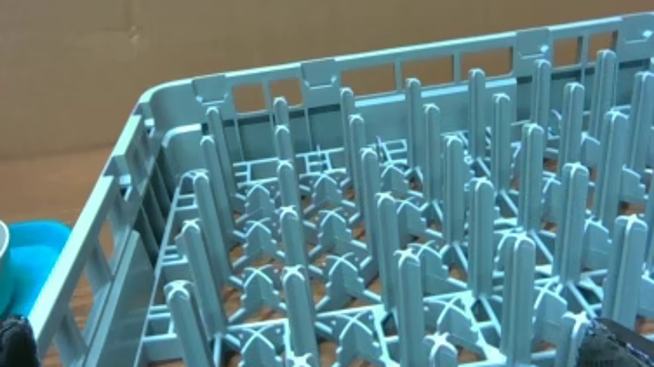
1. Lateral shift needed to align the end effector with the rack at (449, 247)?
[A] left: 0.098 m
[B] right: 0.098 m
B
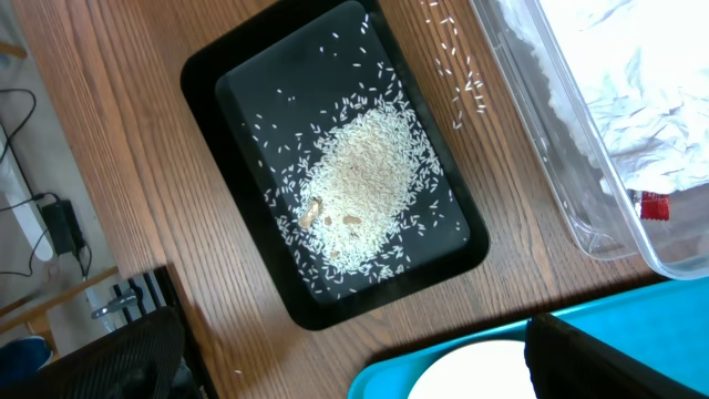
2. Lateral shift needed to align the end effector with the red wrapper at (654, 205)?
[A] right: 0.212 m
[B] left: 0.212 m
A
